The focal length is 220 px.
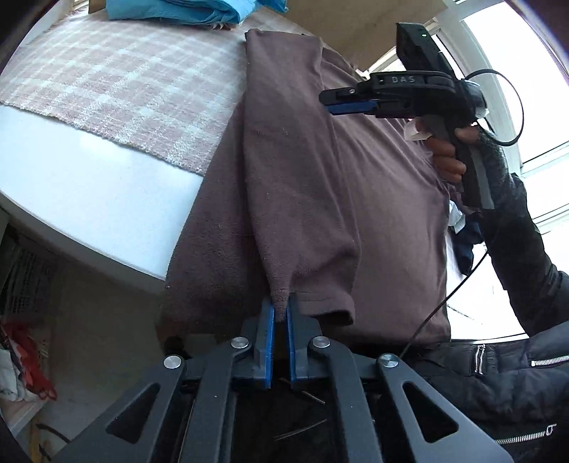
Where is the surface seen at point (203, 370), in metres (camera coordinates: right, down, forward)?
(-0.027, 0.044, 0.062)

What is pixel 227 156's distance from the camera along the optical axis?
137mm

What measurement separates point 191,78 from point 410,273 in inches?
12.81

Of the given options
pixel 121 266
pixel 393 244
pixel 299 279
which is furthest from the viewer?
pixel 393 244

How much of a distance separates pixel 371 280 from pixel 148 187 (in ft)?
0.65

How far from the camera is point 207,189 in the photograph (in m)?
0.12

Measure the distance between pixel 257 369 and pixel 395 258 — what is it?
0.21 metres

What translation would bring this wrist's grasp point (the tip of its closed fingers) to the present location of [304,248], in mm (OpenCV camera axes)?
(15, -30, 8)

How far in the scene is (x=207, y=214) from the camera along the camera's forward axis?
0.12 meters

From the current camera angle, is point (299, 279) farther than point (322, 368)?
Yes

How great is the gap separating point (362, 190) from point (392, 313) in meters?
0.14

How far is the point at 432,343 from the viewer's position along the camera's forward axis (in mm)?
242

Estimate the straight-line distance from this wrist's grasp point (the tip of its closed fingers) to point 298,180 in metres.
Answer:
0.08

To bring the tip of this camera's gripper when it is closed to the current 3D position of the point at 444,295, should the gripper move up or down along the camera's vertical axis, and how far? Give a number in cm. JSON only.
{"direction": "down", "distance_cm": 6.4}

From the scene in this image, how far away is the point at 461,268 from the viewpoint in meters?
0.43

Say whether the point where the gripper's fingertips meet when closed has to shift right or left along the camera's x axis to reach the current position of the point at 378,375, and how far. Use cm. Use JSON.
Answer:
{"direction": "right", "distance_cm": 3.3}

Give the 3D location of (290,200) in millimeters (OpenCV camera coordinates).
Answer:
(6, -26, 143)

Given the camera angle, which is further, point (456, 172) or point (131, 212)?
point (456, 172)

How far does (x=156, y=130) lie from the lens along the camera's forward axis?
12.0cm

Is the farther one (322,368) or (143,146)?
(143,146)

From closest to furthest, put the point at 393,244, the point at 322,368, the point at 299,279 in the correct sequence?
the point at 322,368
the point at 299,279
the point at 393,244

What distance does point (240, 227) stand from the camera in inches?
5.03

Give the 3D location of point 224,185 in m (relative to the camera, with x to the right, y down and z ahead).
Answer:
(-0.036, -0.034, 0.130)

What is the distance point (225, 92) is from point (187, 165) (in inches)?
3.69

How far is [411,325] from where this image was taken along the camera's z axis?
0.22m

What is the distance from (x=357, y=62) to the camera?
0.43 metres

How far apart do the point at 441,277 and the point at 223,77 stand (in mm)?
431
